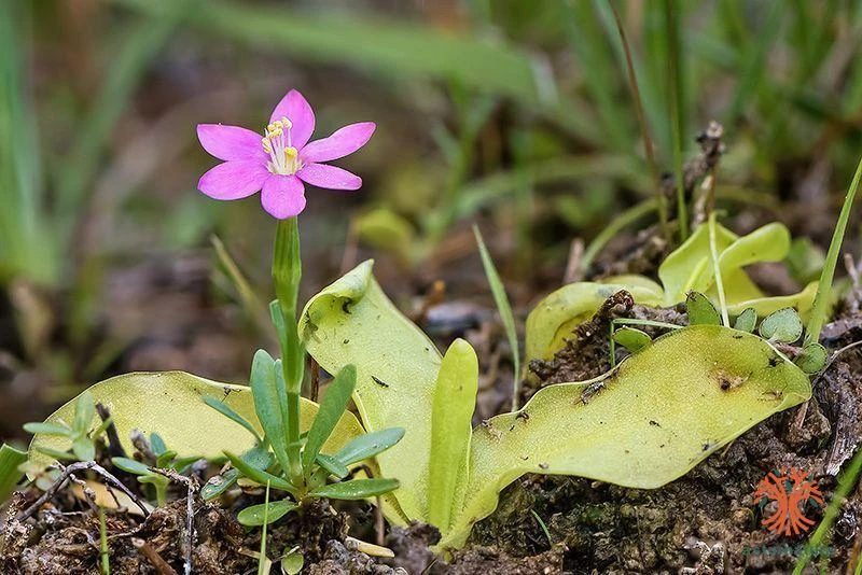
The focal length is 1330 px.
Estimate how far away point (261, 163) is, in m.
0.112
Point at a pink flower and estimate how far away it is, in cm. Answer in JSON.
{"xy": [279, 158], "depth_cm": 11.2}
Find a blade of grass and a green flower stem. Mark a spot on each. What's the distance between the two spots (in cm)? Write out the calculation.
Blade of grass: at (503, 311), depth ≈ 13.5 cm
Green flower stem: at (290, 334), depth ≈ 11.0 cm
Difference across the image ≈ 1.9 cm
Depth difference = 13.5 − 11.0 = 2.5 cm
Distance = √(difference across the image² + depth difference²) = √(1.9² + 2.5²) = 3.1 cm
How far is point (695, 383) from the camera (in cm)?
11.6
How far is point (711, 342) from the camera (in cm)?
11.7
